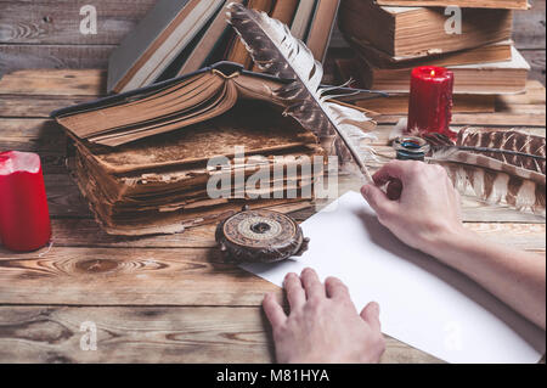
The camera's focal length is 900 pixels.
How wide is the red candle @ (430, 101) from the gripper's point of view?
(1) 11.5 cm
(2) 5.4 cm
2
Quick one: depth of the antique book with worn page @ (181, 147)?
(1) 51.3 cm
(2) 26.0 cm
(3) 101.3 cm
3
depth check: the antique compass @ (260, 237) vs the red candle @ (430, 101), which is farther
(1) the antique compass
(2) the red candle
2
